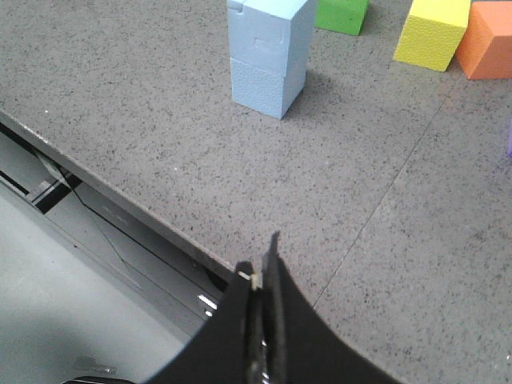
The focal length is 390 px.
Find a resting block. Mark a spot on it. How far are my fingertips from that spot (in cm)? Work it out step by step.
Where the fingertips would meet: at (263, 290), depth: about 11.7 cm
Resting block: at (436, 23), depth: about 42.0 cm
Forward = object depth - fingertip depth = 42.0 - 11.7 = 30.3 cm
Right of the fingertips: about 19.0 cm
Down from the fingertips: about -20.0 cm
Distance = sqrt(forward^2 + right^2 + down^2) = sqrt(30.3^2 + 19.0^2 + (-20.0)^2) = 41.0 cm
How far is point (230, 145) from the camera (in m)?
0.399
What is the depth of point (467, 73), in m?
0.454
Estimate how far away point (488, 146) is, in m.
0.399
